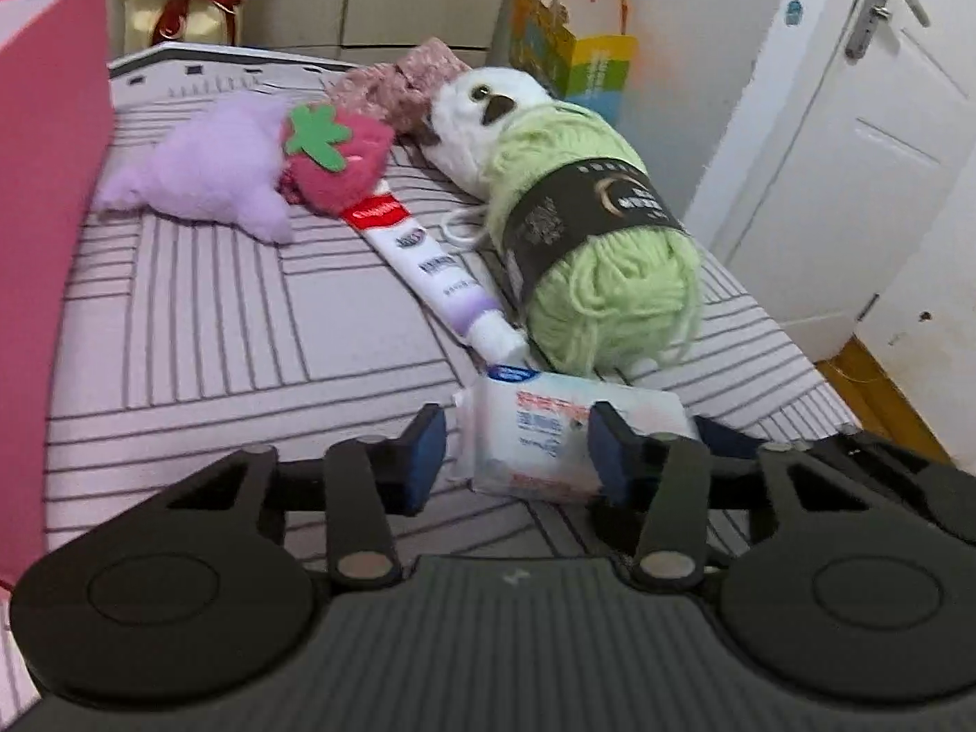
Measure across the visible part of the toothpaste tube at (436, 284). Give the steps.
True size ≈ 2.4 cm
Opposite edges: (421, 299), (461, 261)
Apparent size = √((461 − 421)² + (299 − 261)²) = 55 px
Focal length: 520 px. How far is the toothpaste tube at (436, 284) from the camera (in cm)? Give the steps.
Depth = focal length × true size / apparent size = 520 × 2.4 / 55 = 22.7 cm
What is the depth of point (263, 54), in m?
0.422
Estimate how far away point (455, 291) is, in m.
0.212
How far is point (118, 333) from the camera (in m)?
0.160
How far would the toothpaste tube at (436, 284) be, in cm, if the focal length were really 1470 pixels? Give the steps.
Depth = focal length × true size / apparent size = 1470 × 2.4 / 55 = 64.1 cm
